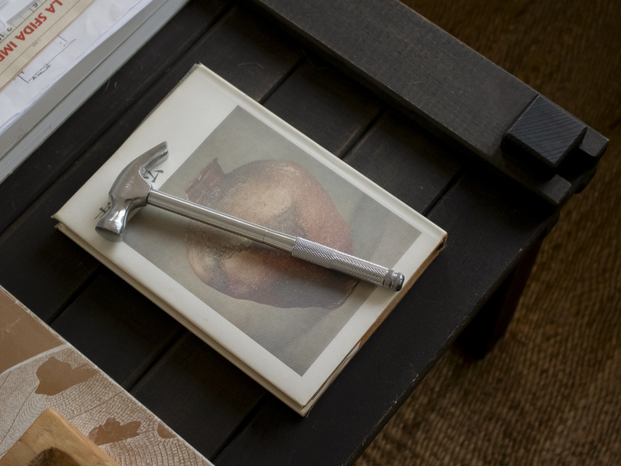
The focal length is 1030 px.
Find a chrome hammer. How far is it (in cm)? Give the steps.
Pixel: (296, 246)
Opposite edges: (111, 187), (402, 282)
Apparent size = √((402 − 111)² + (282 − 187)²) = 306 px
Actual size ≈ 25.1 cm
Distance from the camera = focal length × actual size ÷ apparent size = 1030 × 25.1 ÷ 306 = 84.5 cm
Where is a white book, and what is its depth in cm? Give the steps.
Pixel: (247, 273)
Opposite edges: (124, 144), (377, 325)
Apparent size = √((377 − 124)² + (325 − 144)²) = 311 px
Actual size ≈ 25.9 cm
Distance from the camera = focal length × actual size ÷ apparent size = 1030 × 25.9 ÷ 311 = 85.8 cm
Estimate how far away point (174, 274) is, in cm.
84.7
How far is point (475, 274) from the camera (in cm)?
87.3
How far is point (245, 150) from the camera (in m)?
0.89
